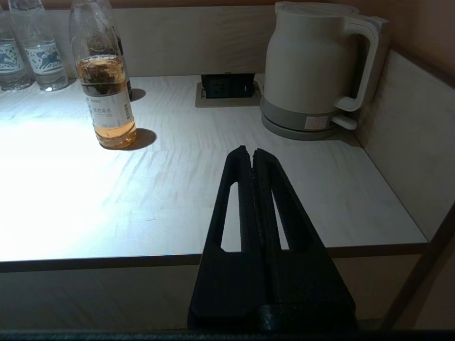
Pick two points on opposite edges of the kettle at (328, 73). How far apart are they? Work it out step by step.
Actual size ≈ 16.7 cm
Edge pixels: (266, 62), (377, 82)
Size in pixels = √((377 − 266)² + (82 − 62)²) = 113 px
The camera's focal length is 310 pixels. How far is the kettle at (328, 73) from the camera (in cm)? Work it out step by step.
Distance from the camera = focal length × actual size / size in pixels = 310 × 16.7 / 113 = 45.8 cm
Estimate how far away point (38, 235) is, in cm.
34.7
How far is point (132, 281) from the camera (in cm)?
34.0
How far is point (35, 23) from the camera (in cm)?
60.4
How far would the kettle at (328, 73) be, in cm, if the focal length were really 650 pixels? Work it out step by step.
Distance from the camera = focal length × actual size / size in pixels = 650 × 16.7 / 113 = 96.1 cm
